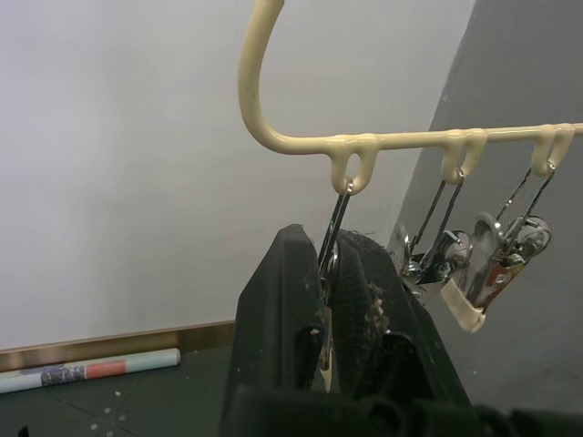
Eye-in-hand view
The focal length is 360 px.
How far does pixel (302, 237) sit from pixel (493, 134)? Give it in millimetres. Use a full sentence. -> A straight line from pixel (493, 134) to pixel (302, 237) would be 99 mm long.
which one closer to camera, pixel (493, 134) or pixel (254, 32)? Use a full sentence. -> Of pixel (254, 32) and pixel (493, 134), the one nearer the lens is pixel (254, 32).
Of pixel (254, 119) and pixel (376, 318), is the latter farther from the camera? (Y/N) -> N
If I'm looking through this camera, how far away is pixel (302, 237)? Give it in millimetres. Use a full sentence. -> The range from the camera to pixel (302, 237) is 86 mm.
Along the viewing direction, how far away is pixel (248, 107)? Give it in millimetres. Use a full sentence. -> The distance from the camera to pixel (248, 107) comes out to 93 mm.
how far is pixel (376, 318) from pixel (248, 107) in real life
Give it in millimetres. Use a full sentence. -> From pixel (248, 107) to pixel (376, 318) it is 61 mm.
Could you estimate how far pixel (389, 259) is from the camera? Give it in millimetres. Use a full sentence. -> The distance from the camera to pixel (389, 259) comes out to 80 mm.
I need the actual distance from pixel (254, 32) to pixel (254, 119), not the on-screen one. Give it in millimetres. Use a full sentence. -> A string stretched from pixel (254, 32) to pixel (254, 119) would measure 21 mm.
